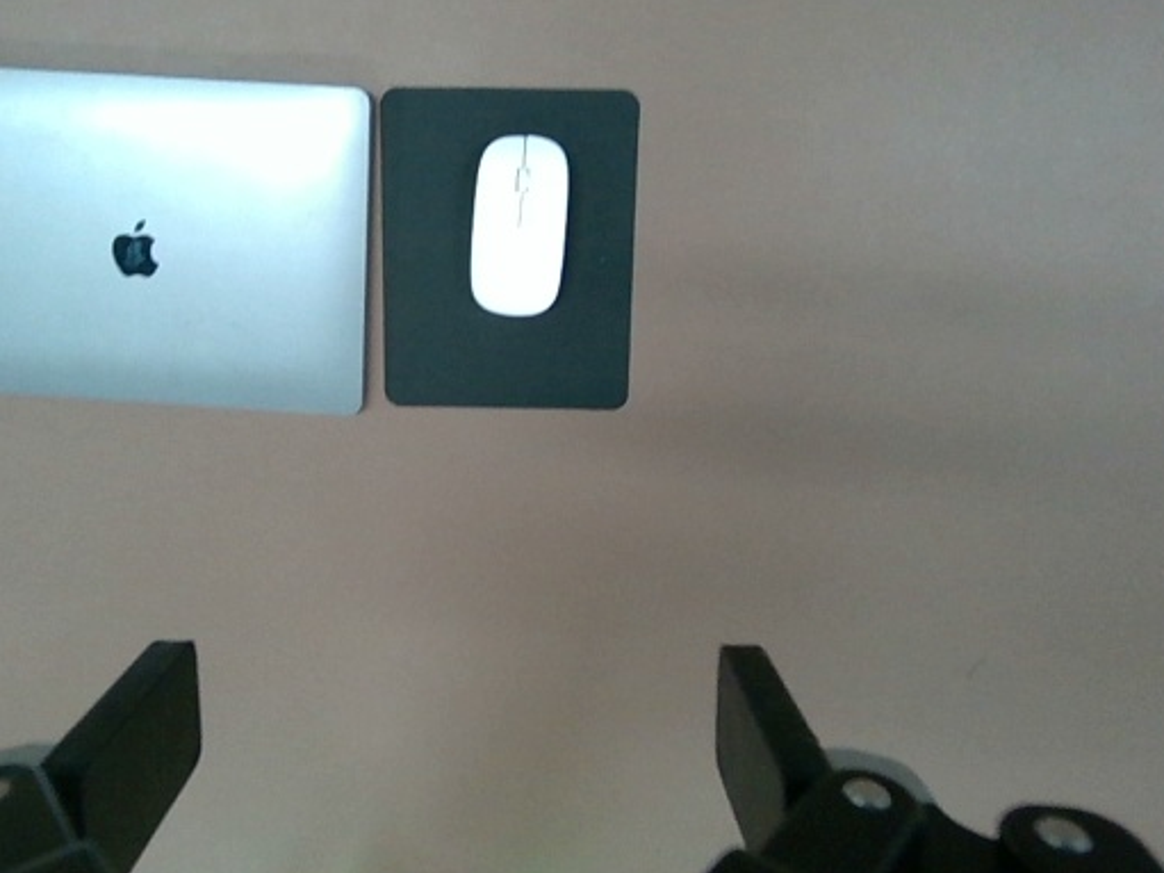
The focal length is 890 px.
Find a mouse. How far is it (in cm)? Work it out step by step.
Location: (520, 226)
Edges: (513, 316), (526, 134)
Apparent size = sqrt((526 - 513)^2 + (316 - 134)^2) = 182 px
Physical size ≈ 11.6 cm
Depth = focal length * physical size / apparent size = 890 * 11.6 / 182 = 56.7 cm
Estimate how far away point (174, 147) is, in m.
0.556
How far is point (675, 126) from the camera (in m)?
0.560
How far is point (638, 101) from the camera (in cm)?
55.7
